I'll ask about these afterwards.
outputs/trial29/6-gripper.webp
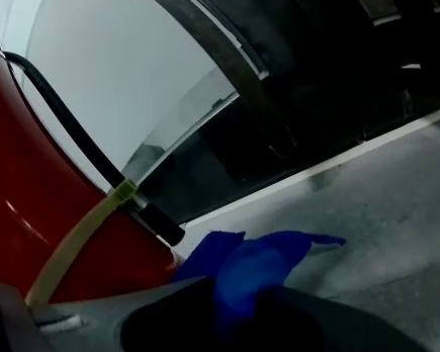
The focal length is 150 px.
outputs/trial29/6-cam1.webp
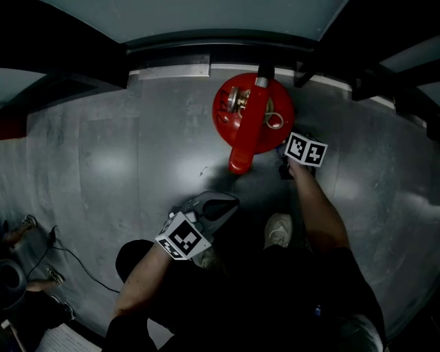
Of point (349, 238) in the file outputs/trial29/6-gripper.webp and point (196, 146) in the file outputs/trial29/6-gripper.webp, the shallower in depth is point (349, 238) in the file outputs/trial29/6-gripper.webp.
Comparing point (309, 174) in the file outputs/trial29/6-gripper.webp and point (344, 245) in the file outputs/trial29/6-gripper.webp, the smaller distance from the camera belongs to point (344, 245) in the file outputs/trial29/6-gripper.webp.
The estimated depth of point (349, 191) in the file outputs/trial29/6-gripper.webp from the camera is 15.2 centimetres.
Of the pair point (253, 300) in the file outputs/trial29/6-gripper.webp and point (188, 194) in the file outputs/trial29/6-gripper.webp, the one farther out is point (188, 194) in the file outputs/trial29/6-gripper.webp.
